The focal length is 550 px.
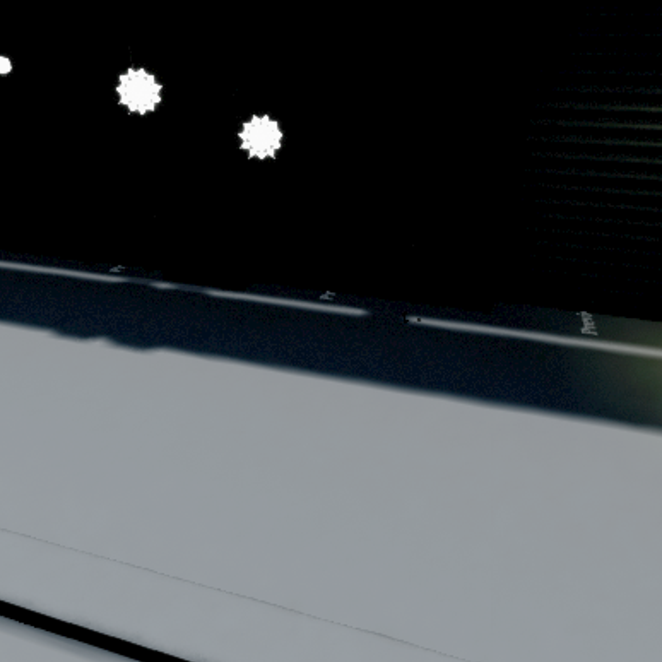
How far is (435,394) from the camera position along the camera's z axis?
14.5 feet

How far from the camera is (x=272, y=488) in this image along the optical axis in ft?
11.5

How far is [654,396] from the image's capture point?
14.8 ft

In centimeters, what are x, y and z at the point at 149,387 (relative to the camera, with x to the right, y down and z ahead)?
(-150, 47, 440)

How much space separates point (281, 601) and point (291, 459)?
1.06 m

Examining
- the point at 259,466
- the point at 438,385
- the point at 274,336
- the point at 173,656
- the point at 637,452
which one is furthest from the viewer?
the point at 274,336

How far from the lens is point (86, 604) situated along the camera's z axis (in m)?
2.73

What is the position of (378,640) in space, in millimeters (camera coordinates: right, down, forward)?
(224, 1519, 2667)

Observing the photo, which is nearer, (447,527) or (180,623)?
(180,623)

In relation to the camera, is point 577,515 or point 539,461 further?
point 539,461

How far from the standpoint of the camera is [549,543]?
3.25m

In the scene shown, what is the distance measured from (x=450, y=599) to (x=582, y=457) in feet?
5.13

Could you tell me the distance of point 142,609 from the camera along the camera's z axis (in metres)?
2.73

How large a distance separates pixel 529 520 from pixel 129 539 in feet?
7.87

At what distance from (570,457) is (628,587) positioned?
1000 millimetres

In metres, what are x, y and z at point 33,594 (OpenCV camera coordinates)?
(-1.58, 1.40, 2.78)

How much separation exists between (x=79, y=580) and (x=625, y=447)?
364 centimetres

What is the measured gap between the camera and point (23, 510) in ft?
10.7

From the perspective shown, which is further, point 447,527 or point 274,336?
point 274,336

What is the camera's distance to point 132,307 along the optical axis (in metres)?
5.54

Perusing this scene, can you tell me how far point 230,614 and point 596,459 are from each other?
266cm

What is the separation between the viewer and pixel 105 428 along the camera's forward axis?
3.94 meters

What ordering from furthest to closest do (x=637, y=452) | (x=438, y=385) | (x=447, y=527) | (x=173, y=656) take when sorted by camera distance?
(x=438, y=385), (x=637, y=452), (x=447, y=527), (x=173, y=656)
